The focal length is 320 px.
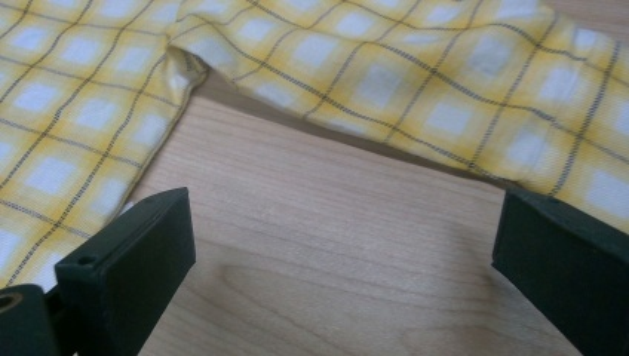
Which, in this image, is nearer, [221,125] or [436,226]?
[436,226]

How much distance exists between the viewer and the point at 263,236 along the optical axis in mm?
109

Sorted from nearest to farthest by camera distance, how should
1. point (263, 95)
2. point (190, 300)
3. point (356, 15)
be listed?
point (190, 300), point (263, 95), point (356, 15)

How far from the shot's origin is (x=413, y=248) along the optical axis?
0.10m

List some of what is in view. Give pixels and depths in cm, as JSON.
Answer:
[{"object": "sleeve", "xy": [416, 82], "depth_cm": 12.2}]

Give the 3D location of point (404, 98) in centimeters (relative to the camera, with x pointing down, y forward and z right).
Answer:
(-3.0, 12.4, 3.5)

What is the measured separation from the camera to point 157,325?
98mm

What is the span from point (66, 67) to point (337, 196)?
0.14 metres

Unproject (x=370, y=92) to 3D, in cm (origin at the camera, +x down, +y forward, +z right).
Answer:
(-3.3, 12.4, 2.2)

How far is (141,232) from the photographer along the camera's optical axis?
0.07m

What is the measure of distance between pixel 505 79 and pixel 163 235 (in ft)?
0.42

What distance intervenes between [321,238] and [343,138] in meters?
0.04

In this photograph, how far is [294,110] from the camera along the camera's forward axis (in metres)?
0.12

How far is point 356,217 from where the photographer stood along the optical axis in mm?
110

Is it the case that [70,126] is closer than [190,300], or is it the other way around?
[190,300]

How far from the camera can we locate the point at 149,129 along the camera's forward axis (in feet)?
0.41

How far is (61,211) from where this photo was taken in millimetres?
112
